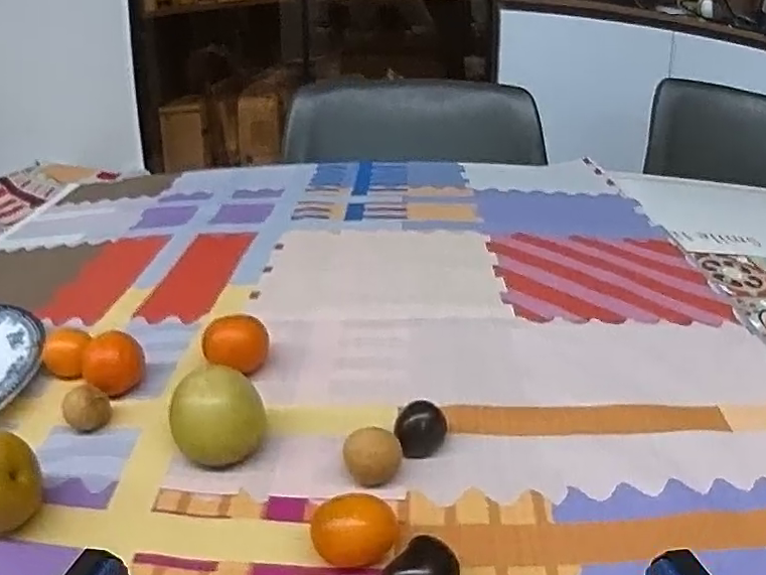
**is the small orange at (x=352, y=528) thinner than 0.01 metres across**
no

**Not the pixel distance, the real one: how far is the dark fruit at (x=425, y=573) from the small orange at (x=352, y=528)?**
approximately 0.035 metres

